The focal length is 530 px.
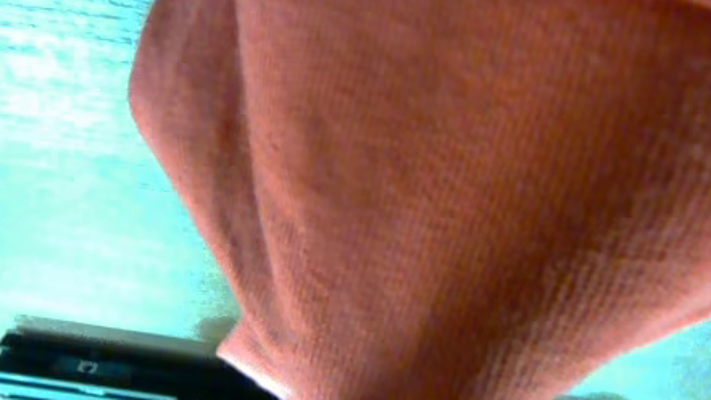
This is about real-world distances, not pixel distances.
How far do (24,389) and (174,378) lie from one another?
0.077 metres

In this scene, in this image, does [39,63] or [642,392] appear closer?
[39,63]

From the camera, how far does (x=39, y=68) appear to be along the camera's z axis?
158 mm

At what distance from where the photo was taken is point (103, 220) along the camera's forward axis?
0.207 metres

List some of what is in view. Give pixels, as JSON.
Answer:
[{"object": "orange cloth", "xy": [481, 150]}]

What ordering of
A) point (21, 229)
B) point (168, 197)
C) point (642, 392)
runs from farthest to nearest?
1. point (642, 392)
2. point (21, 229)
3. point (168, 197)

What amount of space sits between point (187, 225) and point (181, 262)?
0.026 meters

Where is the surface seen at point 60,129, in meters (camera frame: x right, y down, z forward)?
(-0.095, -0.023, 0.175)

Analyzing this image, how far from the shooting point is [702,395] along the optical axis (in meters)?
0.249

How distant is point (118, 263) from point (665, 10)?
0.709ft

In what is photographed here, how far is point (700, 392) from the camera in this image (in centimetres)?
24.7

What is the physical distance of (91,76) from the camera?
15.7cm

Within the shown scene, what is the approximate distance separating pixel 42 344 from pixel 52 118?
167 millimetres

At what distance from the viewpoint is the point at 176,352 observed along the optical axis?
27.9cm

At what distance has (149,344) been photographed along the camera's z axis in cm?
27.8

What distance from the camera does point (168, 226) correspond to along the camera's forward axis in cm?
20.4

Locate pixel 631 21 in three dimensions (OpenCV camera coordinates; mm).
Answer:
(53, -34, 98)

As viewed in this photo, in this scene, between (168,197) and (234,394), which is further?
(234,394)
